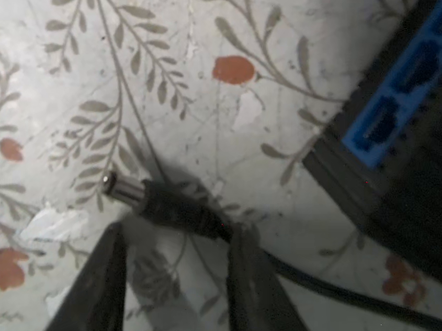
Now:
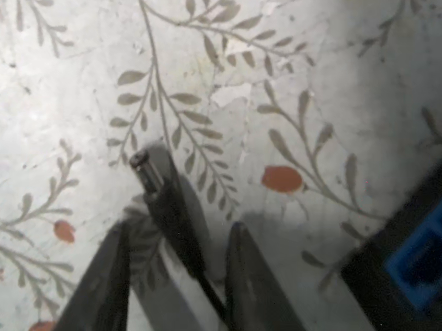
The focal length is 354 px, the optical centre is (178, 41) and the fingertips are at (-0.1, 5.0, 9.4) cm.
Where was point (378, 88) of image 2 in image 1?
out of view
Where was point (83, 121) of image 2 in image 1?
[17, 27]
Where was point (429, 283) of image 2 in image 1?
[381, 142]
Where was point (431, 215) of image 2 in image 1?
[383, 83]
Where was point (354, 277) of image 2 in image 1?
[315, 162]
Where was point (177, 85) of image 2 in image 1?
out of view
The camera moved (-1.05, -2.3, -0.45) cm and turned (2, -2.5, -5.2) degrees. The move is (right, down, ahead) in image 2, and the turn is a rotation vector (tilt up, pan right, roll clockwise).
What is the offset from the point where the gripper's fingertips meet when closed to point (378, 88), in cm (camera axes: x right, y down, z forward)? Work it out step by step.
Match in image 1: out of view, so can't triangulate
Estimated depth ≈ 9.1 cm
Right of the camera = (x − centre x) × depth ÷ focal length = (378 − 178) × 9.1 ÷ 354 = 5.1 cm
Down from the camera = (y − centre y) × depth ÷ focal length = (88 − 41) × 9.1 ÷ 354 = 1.2 cm
Offset = (right, down, depth) − fingertips = (5.1, 1.2, 9.1) − (-0.1, 5.0, 9.4) = (5.2, -3.8, -0.3) cm
Would the fingertips close on that exact spot? no
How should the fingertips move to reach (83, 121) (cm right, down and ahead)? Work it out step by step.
Match in image 1: (17, 27)
Lens distortion: small
Corrected for the turn = (17, 27) rotated by (-2, 2.5, 5.2) degrees = (37, 26)
Disparity in y = 26 − 121 = -95 px
Pixels from centre = 26 − 41 = -15 px
Depth = (focal length × move down − pixels from centre × move ahead) ÷ disparity = (354 × (-2.3) − (-15) × (-0.45)) ÷ (-95) = (-814.2 − 6.75) ÷ (-95) = -820.95 ÷ (-95) = 8.6 cm
Right of the camera ≈ -2.3 cm
Down from the camera ≈ 1.8 cm
Offset = (right, down, depth) − fingertips = (-2.3, 1.8, 8.6) − (-0.1, 5.0, 9.4) = (-2.2, -3.2, -0.8) cm
Would the fingertips close on that exact spot? no
